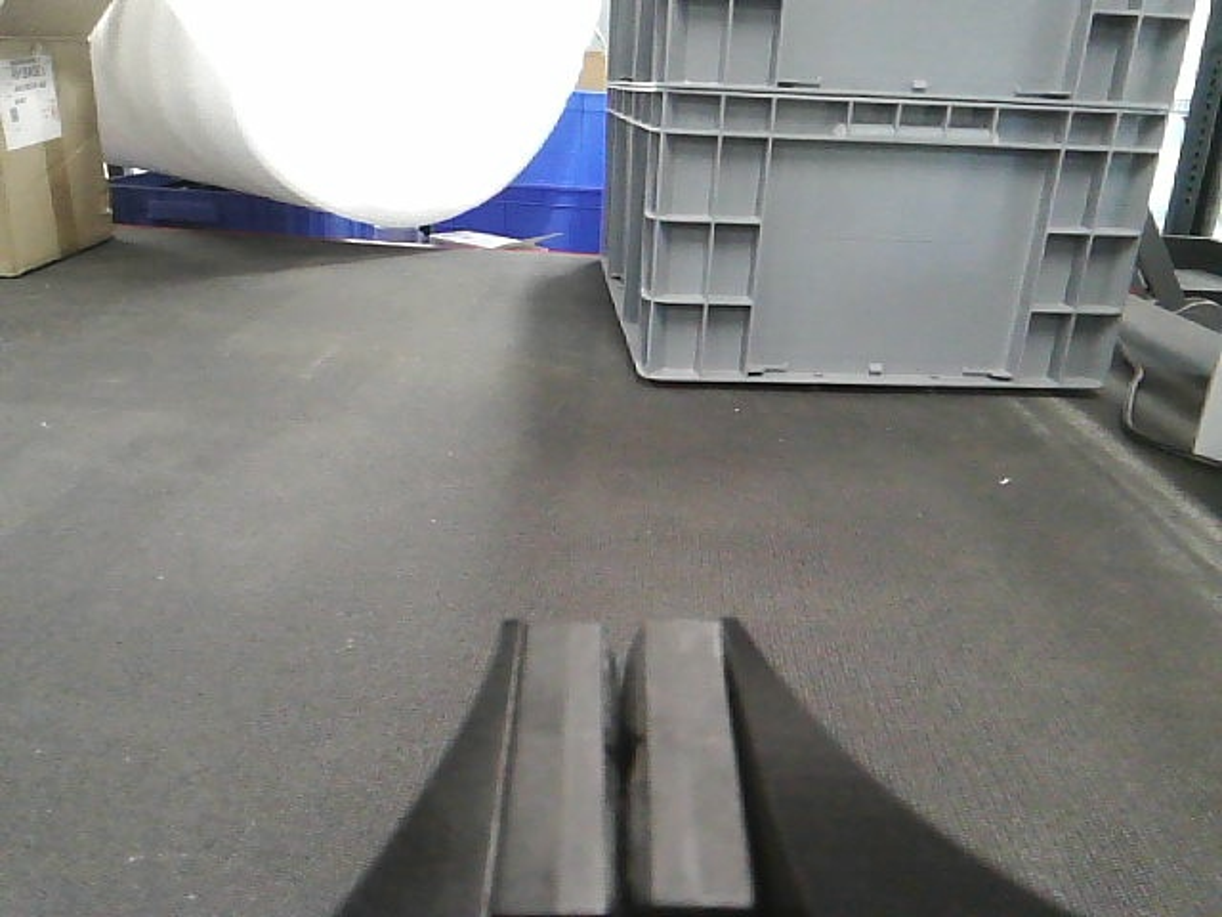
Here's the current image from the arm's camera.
- the grey plastic crate located at (888,191) span across (m): 0.221
